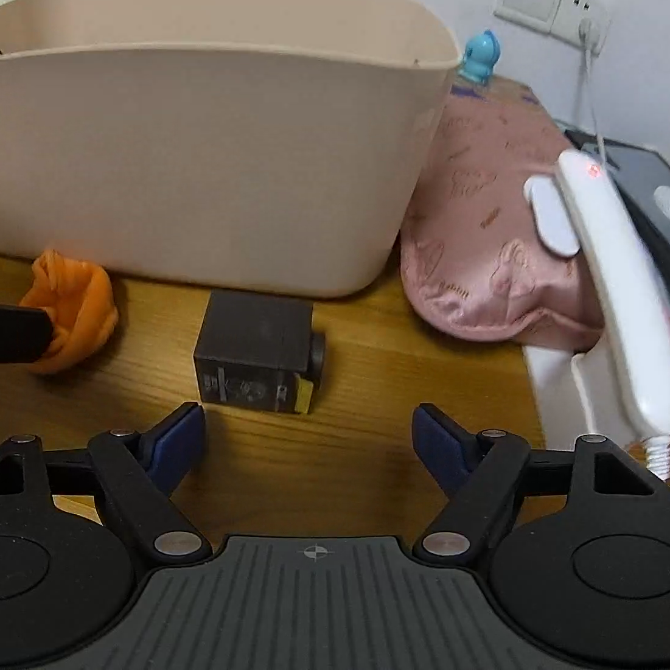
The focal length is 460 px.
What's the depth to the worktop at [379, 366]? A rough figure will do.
20 centimetres, roughly.
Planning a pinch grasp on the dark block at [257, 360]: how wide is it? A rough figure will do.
About 5 centimetres.
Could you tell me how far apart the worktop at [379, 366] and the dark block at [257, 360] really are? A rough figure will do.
Estimated: 6 centimetres.
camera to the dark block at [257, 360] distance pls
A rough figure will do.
Roughly 15 centimetres from the viewpoint.
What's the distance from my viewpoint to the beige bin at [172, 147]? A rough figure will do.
It's roughly 14 centimetres from the lens.
